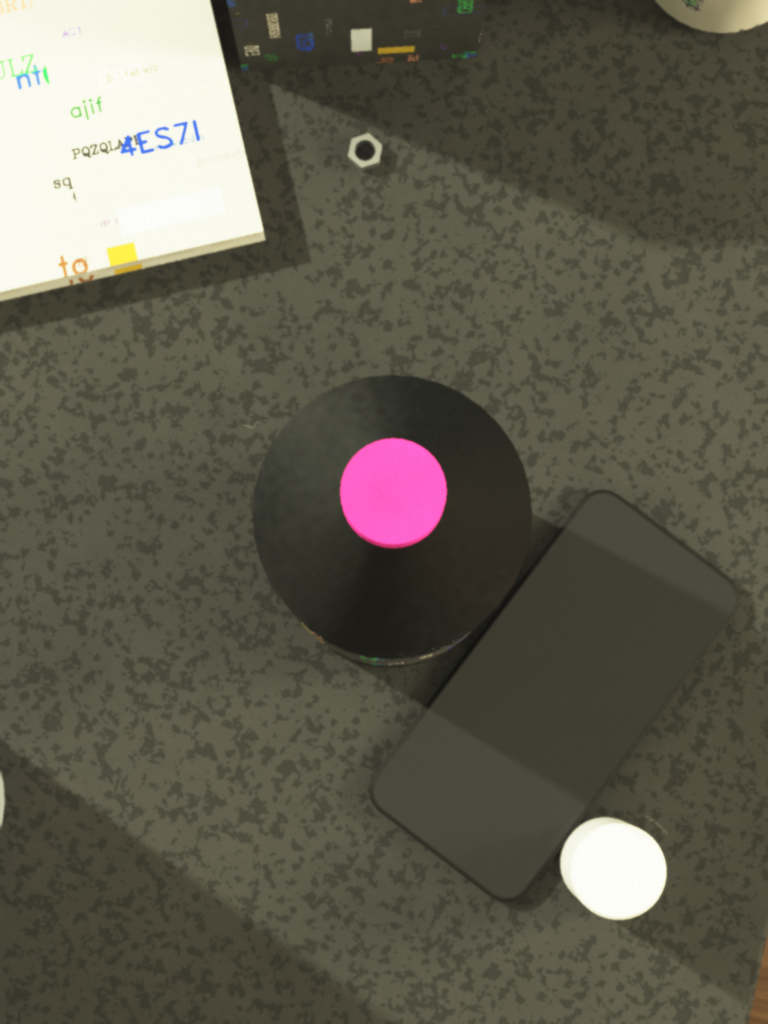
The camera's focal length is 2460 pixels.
> Give the depth of the nut located at (359, 142) relative to the camera. Answer in m.
1.014 m
> I need to know if the cylinder located at (613, 868) is closer than 0.42 m to the camera.
No
> Could you check which is nearer to the camera, the bottle located at (392, 518) or pixel (455, 693)?
The bottle located at (392, 518)
> I'd like to know which is nearer the camera: pixel (462, 8) or pixel (450, 456).
Pixel (450, 456)
> If I'm looking through this camera, how far away is pixel (537, 932), in m?
0.993 m
> Depth of pixel (527, 84) from the viewer, in m?
1.021 m
> What's the depth to pixel (750, 235), in m?
1.016 m
> What is the Euclidean distance between the cylinder located at (613, 868) and the bottle located at (392, 518), in m?
0.289 m
